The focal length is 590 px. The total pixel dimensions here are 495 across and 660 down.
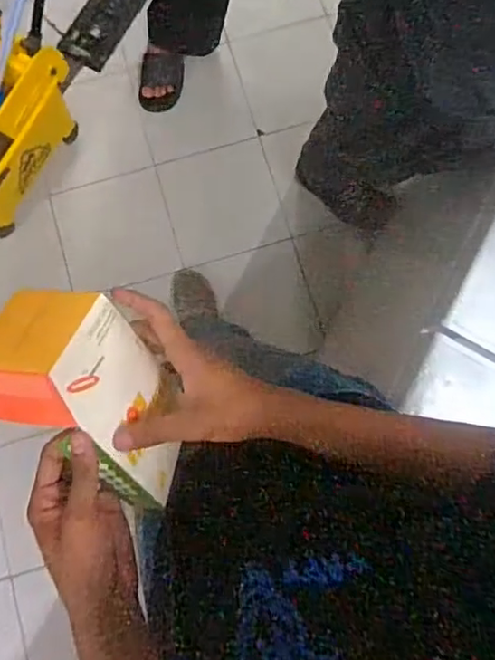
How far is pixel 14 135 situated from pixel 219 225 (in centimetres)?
57.2

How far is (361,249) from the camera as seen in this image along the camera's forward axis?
4.570 feet

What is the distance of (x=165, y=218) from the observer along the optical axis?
156.4 centimetres

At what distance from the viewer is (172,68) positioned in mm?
1516

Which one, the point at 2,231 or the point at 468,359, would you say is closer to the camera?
the point at 468,359

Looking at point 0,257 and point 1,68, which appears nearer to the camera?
point 1,68

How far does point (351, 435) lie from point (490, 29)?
0.59 meters

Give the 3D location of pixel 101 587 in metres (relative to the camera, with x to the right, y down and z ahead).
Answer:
(-0.106, 0.181, 0.454)

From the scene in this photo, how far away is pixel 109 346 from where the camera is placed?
0.48m

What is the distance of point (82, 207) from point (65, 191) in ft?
0.22

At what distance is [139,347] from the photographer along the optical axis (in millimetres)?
527

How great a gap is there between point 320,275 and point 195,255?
32.7 cm

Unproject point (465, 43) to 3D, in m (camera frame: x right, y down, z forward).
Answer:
(0.312, -0.410, 0.812)

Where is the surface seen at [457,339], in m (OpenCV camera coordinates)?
(0.250, 0.006, 0.738)

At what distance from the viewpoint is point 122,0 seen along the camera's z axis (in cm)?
160.6

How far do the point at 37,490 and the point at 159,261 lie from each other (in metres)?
1.10

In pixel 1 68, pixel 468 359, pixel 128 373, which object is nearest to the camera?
pixel 128 373

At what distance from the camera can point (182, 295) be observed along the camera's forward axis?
1525 mm

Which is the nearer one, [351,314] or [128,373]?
[128,373]

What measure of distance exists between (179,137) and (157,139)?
6.4 cm

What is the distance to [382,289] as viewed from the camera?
1.38 m

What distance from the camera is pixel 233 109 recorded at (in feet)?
5.14

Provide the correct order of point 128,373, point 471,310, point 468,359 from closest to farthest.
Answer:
point 128,373
point 468,359
point 471,310
